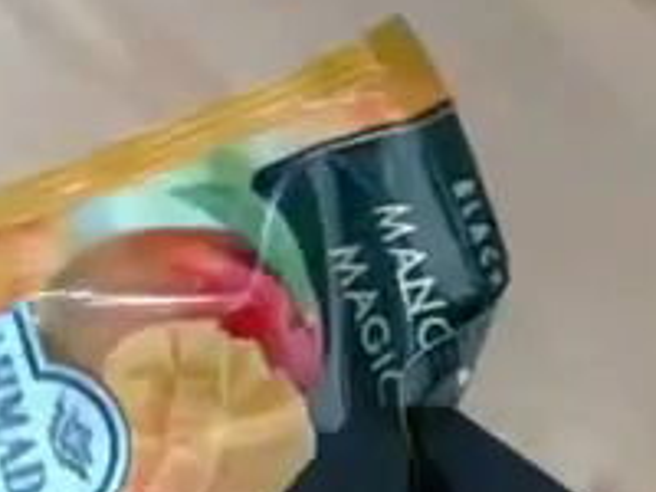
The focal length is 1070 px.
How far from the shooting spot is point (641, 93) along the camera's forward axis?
0.495 feet

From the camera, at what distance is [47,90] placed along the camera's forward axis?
0.14 m

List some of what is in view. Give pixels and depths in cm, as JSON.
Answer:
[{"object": "orange tea sachet", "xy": [155, 382], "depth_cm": 10.6}]

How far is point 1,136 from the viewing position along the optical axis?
0.439 ft

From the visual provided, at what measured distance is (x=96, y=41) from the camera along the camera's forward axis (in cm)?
14.0

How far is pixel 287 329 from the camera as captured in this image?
108 millimetres

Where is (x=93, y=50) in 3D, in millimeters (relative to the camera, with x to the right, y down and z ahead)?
(-31, -25, 140)

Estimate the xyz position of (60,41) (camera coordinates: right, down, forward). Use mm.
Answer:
(-35, -27, 140)

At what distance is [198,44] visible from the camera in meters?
0.14

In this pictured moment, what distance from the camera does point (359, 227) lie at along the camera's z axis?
4.45 inches

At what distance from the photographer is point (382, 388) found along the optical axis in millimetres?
108
